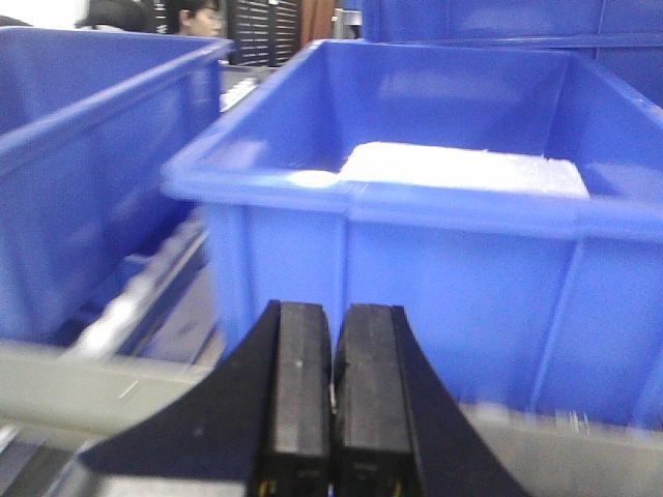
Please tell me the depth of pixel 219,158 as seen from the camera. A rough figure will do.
It's roughly 349 millimeters from the lens.
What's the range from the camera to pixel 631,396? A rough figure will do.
Roughly 341 millimeters.
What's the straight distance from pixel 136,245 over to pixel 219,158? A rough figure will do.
Roughly 221 millimeters in a straight line.
